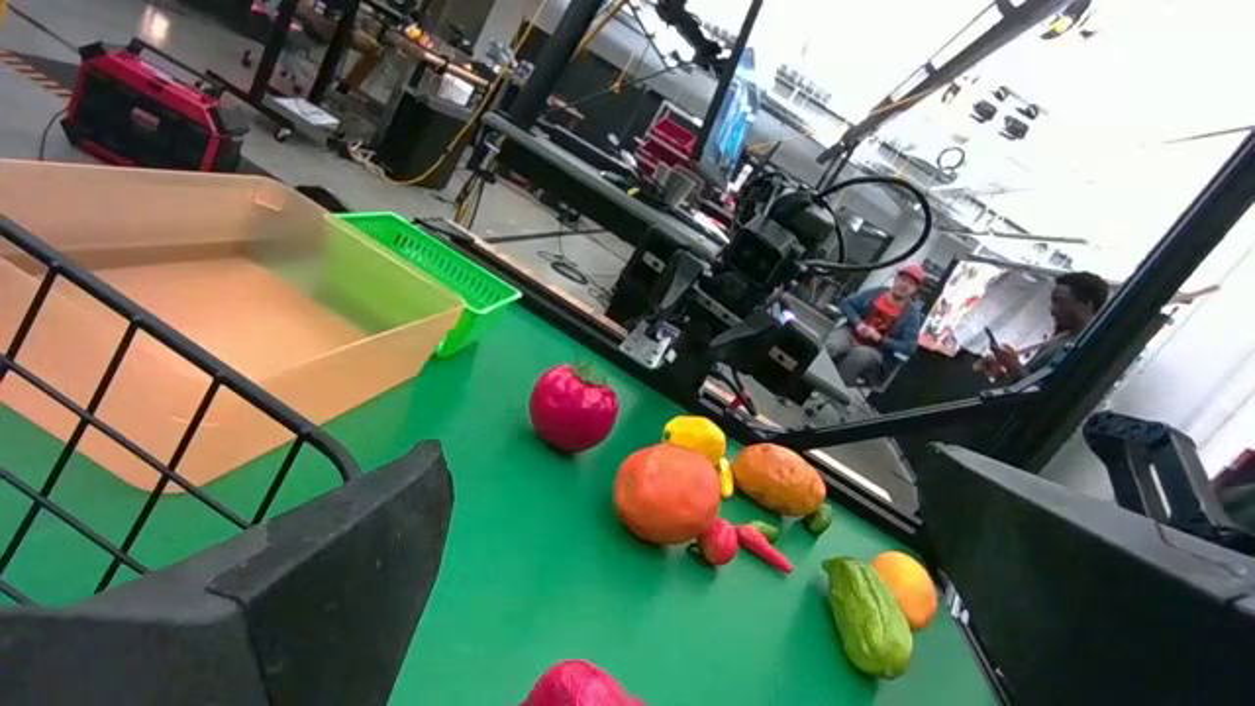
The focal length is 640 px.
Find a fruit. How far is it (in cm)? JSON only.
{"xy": [663, 483], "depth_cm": 43.8}
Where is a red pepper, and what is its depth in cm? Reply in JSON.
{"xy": [752, 538], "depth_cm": 53.3}
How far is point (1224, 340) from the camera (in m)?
2.826
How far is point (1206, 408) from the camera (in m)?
2.844
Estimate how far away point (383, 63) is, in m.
3.997
